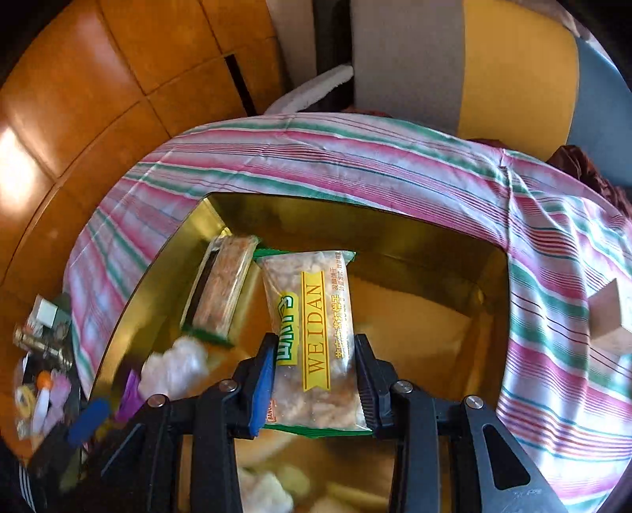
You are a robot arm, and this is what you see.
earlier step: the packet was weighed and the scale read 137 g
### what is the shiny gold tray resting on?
the gold tray is on the striped cloth.

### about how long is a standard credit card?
about 8.6 cm

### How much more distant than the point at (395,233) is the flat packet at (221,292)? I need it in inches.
Approximately 1.1 inches.

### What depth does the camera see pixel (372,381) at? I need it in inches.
3.2 inches, roughly.

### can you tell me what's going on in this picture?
a black gripper is reaching over a shiny gold tray holding a clear weidan packet and other small items, set on a striped cloth.

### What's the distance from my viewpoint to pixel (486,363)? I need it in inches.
Estimated at 4.6 inches.

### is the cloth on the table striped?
yes, the cloth has stripes on it.

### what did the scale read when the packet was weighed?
the scale read 137 g.

